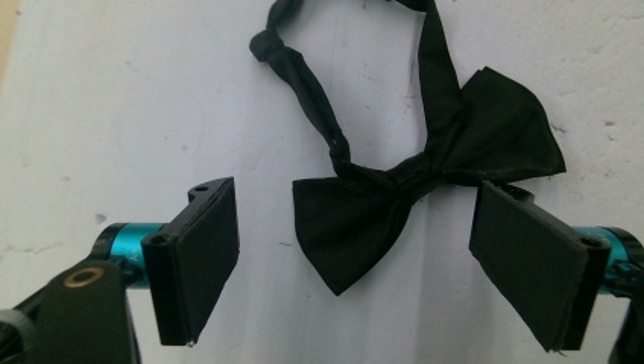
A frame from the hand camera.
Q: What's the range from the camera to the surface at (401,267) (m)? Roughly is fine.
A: 0.13m.
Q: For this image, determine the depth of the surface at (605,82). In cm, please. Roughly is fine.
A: 12cm.
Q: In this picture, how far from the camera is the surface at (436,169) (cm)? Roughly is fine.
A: 12cm.
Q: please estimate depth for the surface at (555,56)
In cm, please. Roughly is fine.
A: 13cm.
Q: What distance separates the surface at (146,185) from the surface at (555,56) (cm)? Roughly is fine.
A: 19cm.
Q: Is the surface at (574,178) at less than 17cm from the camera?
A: Yes.
